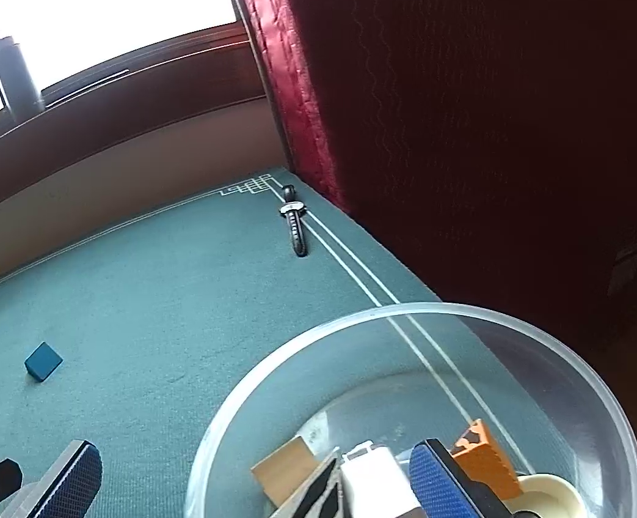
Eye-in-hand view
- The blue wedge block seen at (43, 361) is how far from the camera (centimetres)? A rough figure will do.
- about 27 centimetres
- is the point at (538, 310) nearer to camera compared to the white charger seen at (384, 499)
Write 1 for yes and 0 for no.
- 0
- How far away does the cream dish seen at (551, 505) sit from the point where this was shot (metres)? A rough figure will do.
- about 0.12 metres
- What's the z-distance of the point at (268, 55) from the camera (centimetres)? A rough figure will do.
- about 49 centimetres
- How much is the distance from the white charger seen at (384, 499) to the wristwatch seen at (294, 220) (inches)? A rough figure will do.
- about 12 inches
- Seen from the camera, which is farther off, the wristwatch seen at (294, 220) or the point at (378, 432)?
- the wristwatch seen at (294, 220)
